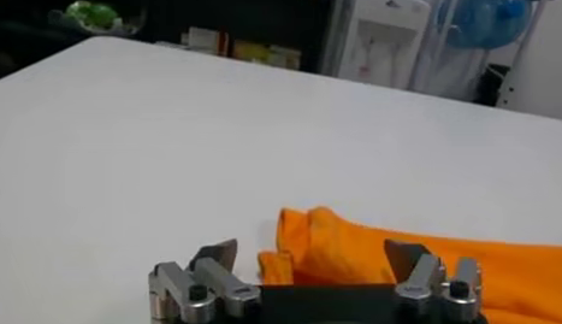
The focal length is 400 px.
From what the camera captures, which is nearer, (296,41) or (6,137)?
(6,137)

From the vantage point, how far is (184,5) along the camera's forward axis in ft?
6.037

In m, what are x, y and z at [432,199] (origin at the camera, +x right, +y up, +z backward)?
(0.136, -0.033, -0.351)

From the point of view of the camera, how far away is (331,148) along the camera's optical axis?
0.409 meters

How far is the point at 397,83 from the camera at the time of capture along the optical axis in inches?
63.85

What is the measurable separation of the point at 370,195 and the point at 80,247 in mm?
221

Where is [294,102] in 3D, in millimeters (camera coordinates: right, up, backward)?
(17, 75, -504)

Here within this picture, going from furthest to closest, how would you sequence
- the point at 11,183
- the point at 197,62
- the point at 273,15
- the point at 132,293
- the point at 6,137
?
the point at 273,15 > the point at 197,62 > the point at 6,137 > the point at 11,183 > the point at 132,293

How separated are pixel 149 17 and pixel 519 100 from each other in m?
1.875

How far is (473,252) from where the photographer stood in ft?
0.908

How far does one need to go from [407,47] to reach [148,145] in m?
1.409

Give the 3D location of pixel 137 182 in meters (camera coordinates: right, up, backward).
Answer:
(-0.106, -0.015, -0.299)

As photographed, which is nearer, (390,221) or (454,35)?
(390,221)

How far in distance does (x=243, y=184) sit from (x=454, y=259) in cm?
16.5

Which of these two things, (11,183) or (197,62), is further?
(197,62)

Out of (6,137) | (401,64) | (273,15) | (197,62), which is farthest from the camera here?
(273,15)

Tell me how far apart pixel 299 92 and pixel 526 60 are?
1835mm

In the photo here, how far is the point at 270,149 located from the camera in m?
0.382

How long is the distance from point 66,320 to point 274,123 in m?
0.292

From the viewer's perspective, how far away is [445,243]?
0.918ft

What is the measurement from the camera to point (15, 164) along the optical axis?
0.293 metres

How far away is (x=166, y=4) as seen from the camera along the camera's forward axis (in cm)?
184.0

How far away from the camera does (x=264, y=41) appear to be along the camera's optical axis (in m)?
1.898
